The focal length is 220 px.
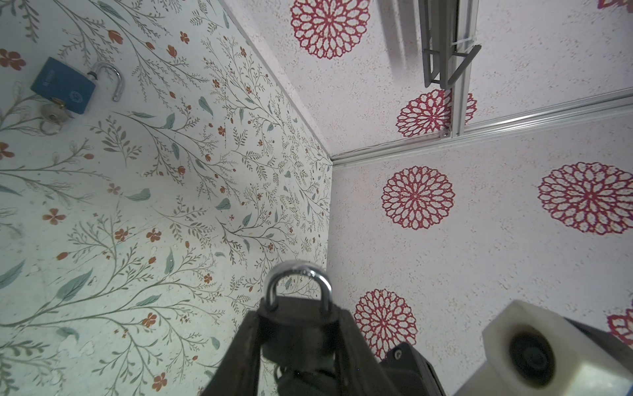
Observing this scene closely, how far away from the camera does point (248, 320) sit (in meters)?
0.085

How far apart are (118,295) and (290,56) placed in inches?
22.74

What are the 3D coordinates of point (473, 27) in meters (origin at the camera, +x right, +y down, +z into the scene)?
(0.341, -0.305, 0.427)

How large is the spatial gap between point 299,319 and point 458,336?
2.170 ft

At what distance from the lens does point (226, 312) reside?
37.1cm

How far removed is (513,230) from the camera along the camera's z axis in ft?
1.804

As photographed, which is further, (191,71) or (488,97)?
(488,97)

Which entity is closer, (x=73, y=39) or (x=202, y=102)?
(x=73, y=39)

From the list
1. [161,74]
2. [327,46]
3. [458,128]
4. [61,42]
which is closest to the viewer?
[61,42]

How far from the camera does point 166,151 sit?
313 millimetres

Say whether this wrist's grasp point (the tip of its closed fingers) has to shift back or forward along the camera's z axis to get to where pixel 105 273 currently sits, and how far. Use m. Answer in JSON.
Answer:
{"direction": "forward", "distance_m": 0.148}

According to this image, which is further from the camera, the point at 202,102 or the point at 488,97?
the point at 488,97

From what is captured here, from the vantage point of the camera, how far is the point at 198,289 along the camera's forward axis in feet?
1.089

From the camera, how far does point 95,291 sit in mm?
232

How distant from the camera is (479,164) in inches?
25.32

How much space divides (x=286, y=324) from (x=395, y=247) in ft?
2.259

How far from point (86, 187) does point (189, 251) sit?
141 mm

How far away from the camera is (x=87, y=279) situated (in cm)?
22.8

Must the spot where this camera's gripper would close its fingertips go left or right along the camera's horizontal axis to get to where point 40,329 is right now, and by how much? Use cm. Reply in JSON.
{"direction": "left", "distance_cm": 23.0}

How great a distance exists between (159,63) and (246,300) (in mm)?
386

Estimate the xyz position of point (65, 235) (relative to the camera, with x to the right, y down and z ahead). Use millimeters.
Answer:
(-229, 36, 218)

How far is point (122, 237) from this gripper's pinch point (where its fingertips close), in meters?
0.261

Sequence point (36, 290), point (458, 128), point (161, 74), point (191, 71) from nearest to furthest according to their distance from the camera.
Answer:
point (36, 290) → point (161, 74) → point (191, 71) → point (458, 128)

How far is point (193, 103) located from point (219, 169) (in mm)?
106

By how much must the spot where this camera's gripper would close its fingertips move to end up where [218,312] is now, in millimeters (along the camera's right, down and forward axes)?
(-128, 124, 263)

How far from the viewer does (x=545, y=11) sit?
417 millimetres

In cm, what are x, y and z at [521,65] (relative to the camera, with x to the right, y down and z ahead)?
(50.9, -27.7, 50.2)
